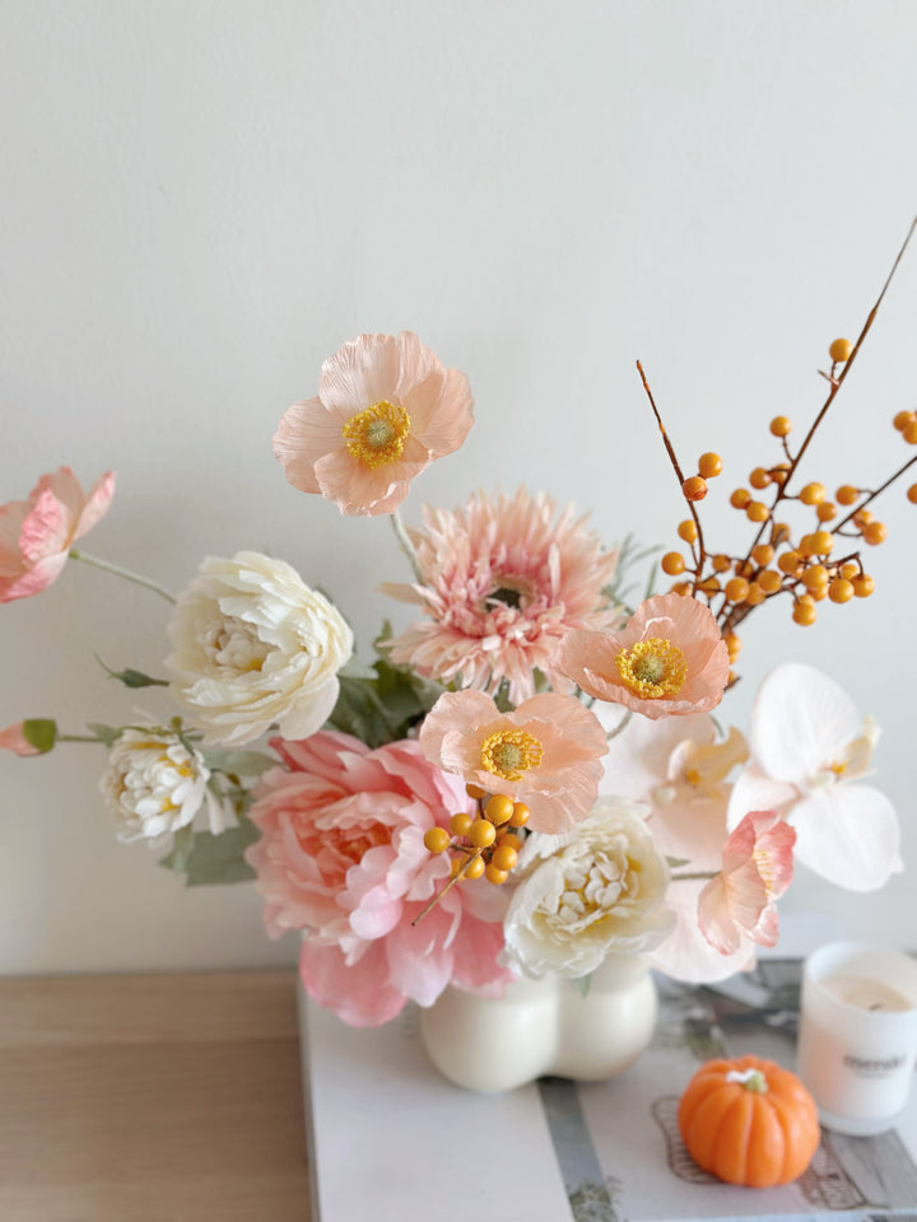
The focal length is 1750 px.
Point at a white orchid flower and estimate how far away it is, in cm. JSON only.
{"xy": [819, 778], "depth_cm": 98.5}
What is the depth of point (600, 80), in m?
0.961
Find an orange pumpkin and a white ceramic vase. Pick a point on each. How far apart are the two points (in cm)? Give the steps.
Orange pumpkin: at (749, 1122), depth ≈ 95.0 cm
White ceramic vase: at (543, 1029), depth ≈ 99.9 cm
Difference in the image plane ≈ 11.7 cm
Depth difference = 99.9 − 95.0 = 4.9 cm
Total distance = √(difference in the image plane² + depth difference²) = √(11.7² + 4.9²) = 12.7 cm
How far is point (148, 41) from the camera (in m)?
0.924
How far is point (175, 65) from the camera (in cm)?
93.0
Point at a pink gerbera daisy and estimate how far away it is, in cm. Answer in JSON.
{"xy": [504, 592], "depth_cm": 92.3}
